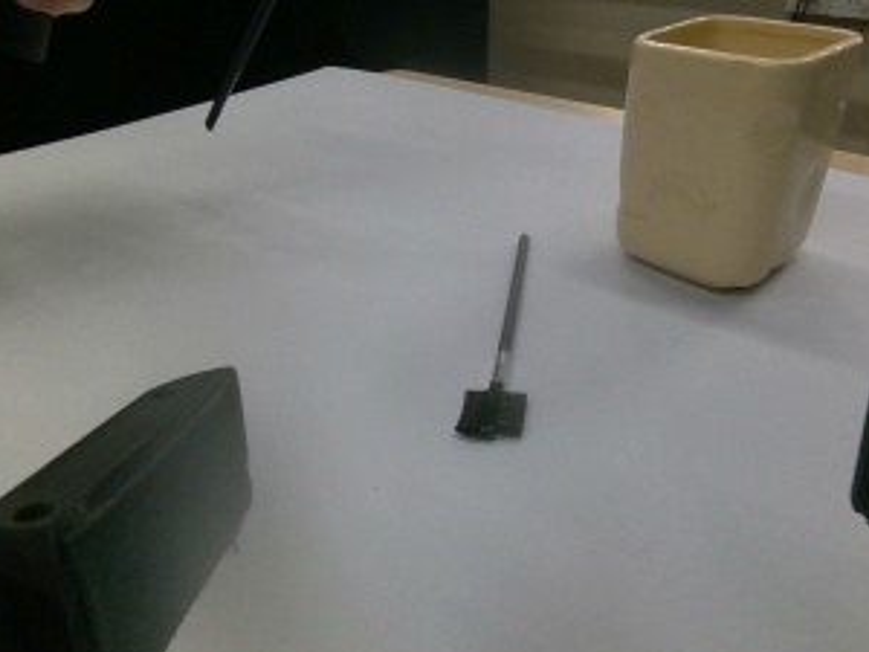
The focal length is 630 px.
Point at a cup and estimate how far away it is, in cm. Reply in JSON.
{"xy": [737, 79], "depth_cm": 25.3}
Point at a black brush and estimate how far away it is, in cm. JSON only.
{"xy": [493, 407], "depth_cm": 24.8}
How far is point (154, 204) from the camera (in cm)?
42.4
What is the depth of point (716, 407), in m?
0.249
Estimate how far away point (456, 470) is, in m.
0.227
